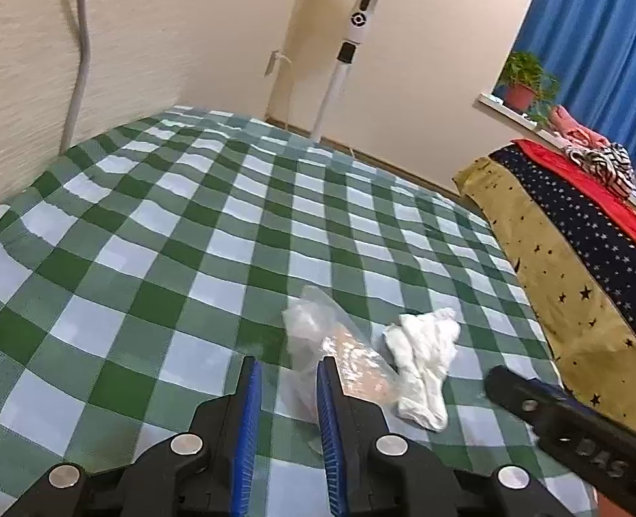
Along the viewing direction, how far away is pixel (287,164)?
approx. 0.467m

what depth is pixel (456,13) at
approx. 1.230m

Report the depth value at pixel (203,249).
approx. 0.272m

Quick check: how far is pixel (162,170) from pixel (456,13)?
approx. 1.389m

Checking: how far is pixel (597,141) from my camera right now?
approx. 1.467m

